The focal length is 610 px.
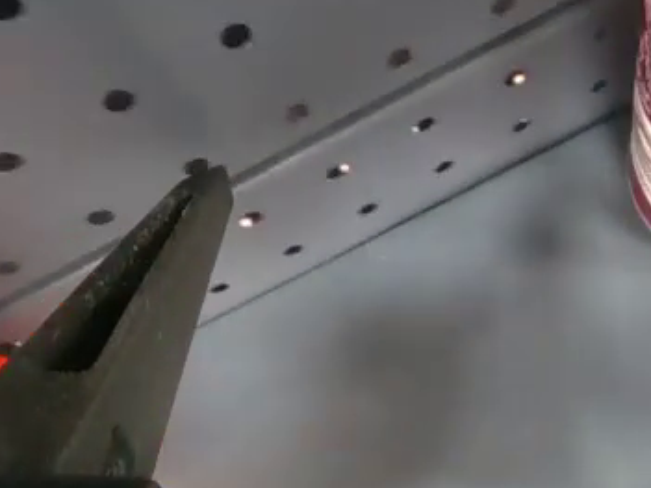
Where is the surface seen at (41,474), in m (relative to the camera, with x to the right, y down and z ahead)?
(-0.031, 0.025, 0.073)

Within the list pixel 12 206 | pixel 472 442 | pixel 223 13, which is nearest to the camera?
pixel 223 13

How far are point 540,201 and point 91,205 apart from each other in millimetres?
121

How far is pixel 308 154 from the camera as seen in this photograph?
14.8 centimetres

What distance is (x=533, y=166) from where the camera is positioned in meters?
0.18

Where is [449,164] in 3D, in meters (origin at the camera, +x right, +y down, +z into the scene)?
(0.036, -0.023, 0.171)

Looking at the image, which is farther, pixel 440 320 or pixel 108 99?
pixel 440 320

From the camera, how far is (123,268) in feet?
0.33

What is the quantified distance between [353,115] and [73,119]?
0.188 feet

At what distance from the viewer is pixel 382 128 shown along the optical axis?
0.486 feet

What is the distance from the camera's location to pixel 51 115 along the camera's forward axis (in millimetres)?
118

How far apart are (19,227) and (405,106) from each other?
0.290 feet

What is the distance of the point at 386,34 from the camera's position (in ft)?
0.40

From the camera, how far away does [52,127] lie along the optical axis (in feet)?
0.39

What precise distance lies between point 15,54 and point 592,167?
0.15 meters

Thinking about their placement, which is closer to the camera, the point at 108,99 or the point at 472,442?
the point at 108,99

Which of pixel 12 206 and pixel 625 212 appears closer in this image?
pixel 12 206

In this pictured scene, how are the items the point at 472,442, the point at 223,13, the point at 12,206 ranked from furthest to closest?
the point at 472,442
the point at 12,206
the point at 223,13

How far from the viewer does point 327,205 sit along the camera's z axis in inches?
6.61

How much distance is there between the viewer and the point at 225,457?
184mm

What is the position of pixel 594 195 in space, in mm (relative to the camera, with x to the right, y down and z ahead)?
(80, -14, 171)

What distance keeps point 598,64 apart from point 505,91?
0.091ft
